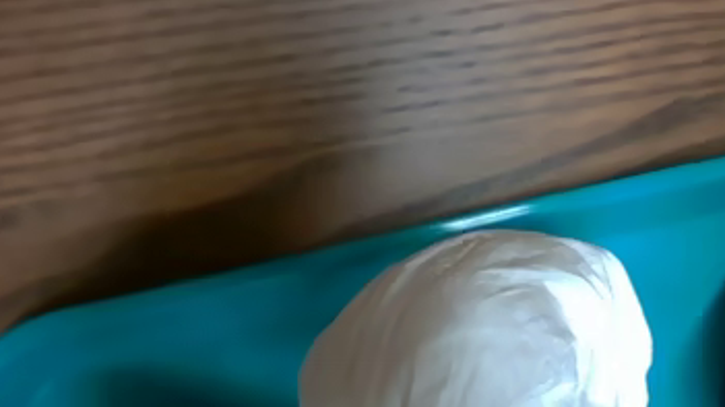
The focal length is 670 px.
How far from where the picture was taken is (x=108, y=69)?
173 mm

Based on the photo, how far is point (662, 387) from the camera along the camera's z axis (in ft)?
0.595

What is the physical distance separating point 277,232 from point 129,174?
3.9cm

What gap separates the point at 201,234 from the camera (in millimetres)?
177

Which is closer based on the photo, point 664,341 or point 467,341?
point 467,341

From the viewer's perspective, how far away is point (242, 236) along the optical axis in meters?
0.177

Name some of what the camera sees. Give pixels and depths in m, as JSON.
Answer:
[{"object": "crumpled white napkin", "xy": [480, 372], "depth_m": 0.087}]

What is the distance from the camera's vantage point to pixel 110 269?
0.581 ft

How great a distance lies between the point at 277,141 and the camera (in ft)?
0.576

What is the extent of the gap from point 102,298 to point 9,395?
3.1 centimetres

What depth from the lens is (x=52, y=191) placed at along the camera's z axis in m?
0.175

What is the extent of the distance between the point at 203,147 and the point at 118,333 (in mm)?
50

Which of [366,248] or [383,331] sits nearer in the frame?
[383,331]

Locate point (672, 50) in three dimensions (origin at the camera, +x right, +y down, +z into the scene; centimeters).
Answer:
(8.3, -4.1, 17.6)

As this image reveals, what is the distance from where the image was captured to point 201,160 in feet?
0.575

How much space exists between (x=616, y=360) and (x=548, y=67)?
100mm

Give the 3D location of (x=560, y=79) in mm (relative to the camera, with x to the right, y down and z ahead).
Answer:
(53, -33, 176)
